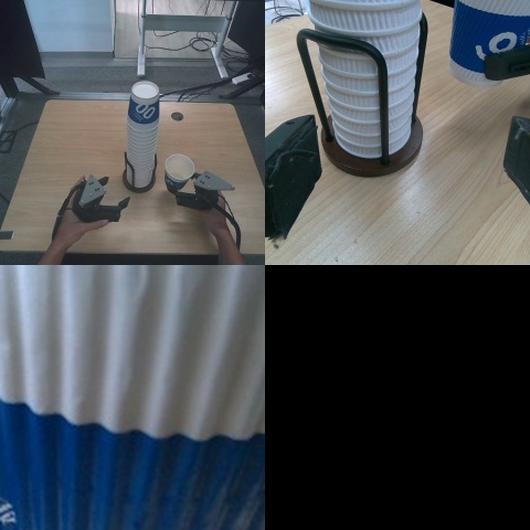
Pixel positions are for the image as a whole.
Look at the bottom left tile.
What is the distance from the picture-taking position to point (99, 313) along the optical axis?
4.3 cm

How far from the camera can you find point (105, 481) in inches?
2.13

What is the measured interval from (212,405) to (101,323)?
0.56 inches

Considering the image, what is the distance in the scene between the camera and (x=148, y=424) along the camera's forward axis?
0.163ft

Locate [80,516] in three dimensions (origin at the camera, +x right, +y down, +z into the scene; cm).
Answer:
(-0.7, 1.5, 5.8)

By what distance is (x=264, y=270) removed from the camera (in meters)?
0.040

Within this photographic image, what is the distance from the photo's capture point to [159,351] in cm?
4.5

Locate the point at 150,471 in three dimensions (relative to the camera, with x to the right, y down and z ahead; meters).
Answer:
(0.002, 0.008, 0.053)

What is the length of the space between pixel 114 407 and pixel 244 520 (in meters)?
0.025

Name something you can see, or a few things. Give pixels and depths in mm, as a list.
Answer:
- cup (172, 439): 51 mm

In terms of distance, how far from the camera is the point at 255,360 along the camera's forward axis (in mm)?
46

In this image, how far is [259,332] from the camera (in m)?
0.044

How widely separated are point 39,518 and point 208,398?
2.8 centimetres

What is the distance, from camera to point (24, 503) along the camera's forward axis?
0.195ft
